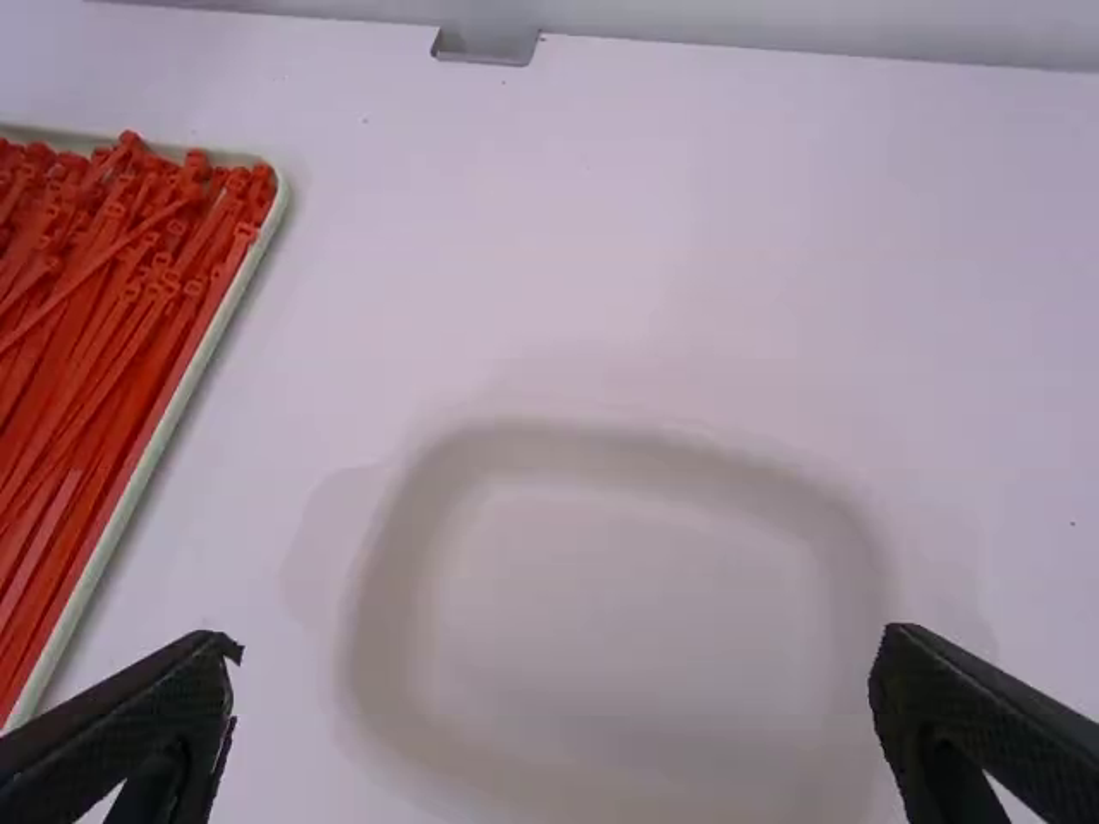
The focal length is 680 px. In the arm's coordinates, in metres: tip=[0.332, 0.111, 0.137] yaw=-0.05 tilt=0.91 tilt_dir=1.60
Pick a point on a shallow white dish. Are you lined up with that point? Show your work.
Shallow white dish: pixel (601, 601)
Where the gripper would land if lowered vertically: (601, 716)
Error right in the picture ≈ 0.002 m
Error up in the picture ≈ 0.041 m
Picture right, in the arm's axes = (cos(yaw), sin(yaw)) = (cos(-0.05), sin(-0.05)) = (0.999, -0.050)
Picture up, in the arm's axes = (-sin(yaw), cos(yaw)) = (0.050, 0.999)
Move = error right * picture right + error up * picture up = 0.002 * (0.999, -0.050) + 0.041 * (0.050, 0.999) = (0.004, 0.041) m
New position = tip + move = (0.332, 0.111) + (0.004, 0.041) = (0.336, 0.152) m
Length of the move = sqrt(0.004^2 + 0.041^2) = 0.041 m
Lined up (within 0.02 m)? 0.041 >= 0.02, so no
